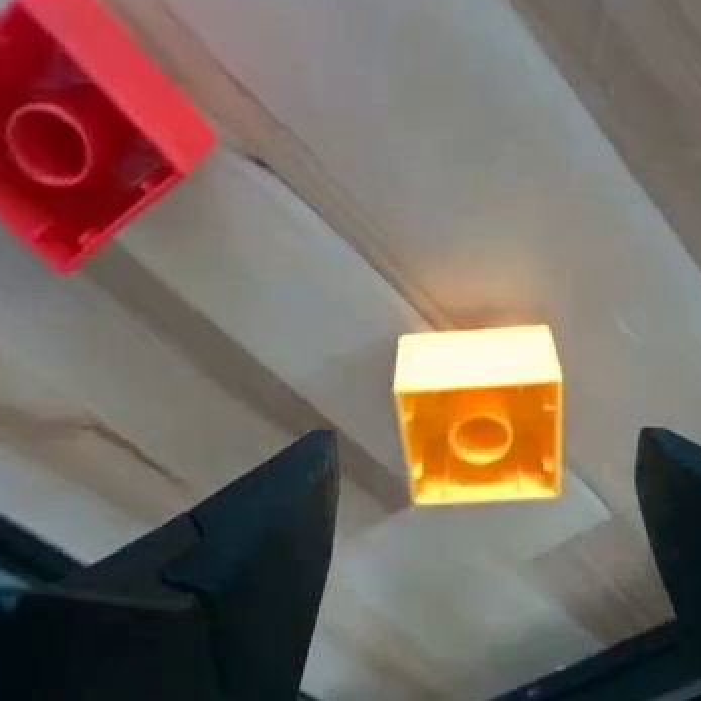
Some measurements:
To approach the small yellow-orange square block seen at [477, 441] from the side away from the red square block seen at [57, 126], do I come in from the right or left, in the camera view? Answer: right
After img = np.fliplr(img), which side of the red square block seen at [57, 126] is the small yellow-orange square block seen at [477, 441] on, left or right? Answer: left
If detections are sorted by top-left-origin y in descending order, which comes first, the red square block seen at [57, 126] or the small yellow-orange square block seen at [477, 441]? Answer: the small yellow-orange square block
